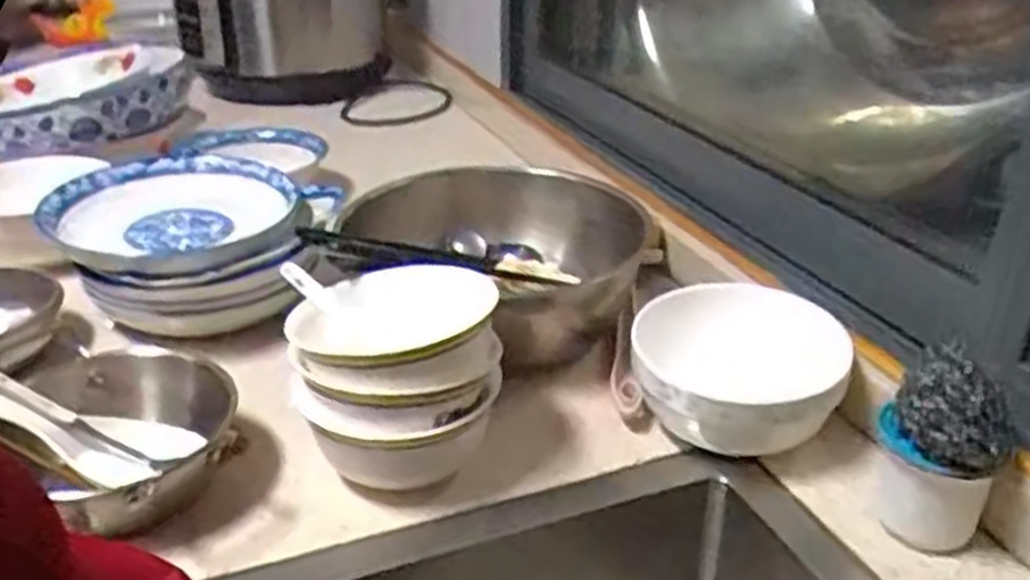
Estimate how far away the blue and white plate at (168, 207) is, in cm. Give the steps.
Edges: (36, 227), (304, 200)
Physical size ~ 20.7 cm
Size in pixels = sqrt((304 - 36)**2 + (227 - 200)**2) = 269 px
Focal length ~ 880 px
Distance = focal length * physical size / size in pixels = 880 * 20.7 / 269 = 67.7 cm
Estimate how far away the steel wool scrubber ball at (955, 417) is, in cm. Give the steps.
Edges: (909, 368), (1004, 463)
Physical size ~ 6.7 cm
Size in pixels = sqrt((1004 - 909)**2 + (463 - 368)**2) = 134 px
Distance = focal length * physical size / size in pixels = 880 * 6.7 / 134 = 44.0 cm
